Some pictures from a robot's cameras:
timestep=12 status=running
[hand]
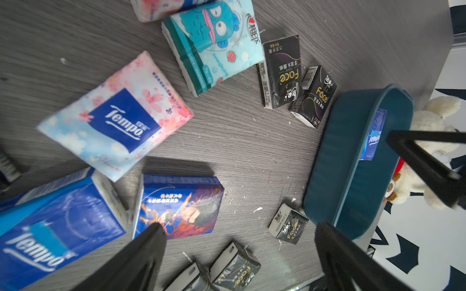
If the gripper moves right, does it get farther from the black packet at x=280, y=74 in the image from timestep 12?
no
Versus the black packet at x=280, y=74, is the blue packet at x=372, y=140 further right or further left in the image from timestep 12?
right
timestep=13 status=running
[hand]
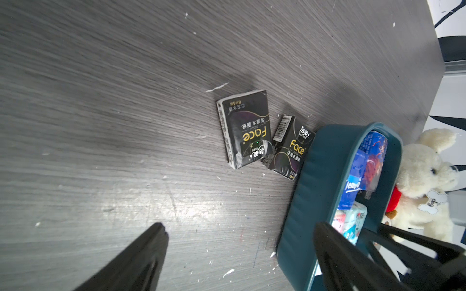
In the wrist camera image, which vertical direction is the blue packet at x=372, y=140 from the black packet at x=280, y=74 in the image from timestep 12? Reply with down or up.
down
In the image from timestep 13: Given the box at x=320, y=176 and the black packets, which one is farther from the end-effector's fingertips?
the box
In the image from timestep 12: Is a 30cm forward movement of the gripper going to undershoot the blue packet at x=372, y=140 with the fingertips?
no
